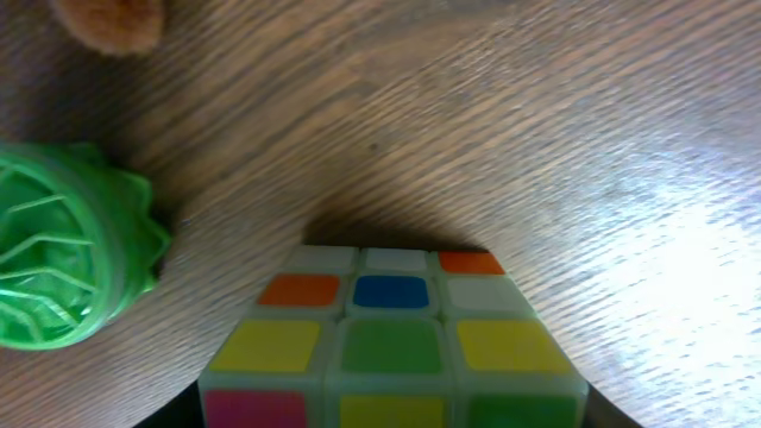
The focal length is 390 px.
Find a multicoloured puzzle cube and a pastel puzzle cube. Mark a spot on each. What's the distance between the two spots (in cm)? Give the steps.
Multicoloured puzzle cube: pixel (341, 356), depth ≈ 6.2 cm
Pastel puzzle cube: pixel (389, 370), depth ≈ 5.9 cm
Difference in the image plane ≈ 0.8 cm
Depth difference = 6.2 - 5.9 = 0.3 cm
Straight-line distance = sqrt(difference in the image plane^2 + depth difference^2) = sqrt(0.8^2 + 0.3^2) = 0.9 cm
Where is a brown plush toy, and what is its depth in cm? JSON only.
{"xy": [117, 25], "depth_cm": 9.2}
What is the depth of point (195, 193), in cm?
10.9
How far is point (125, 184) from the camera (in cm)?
10.2
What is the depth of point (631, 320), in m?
0.11
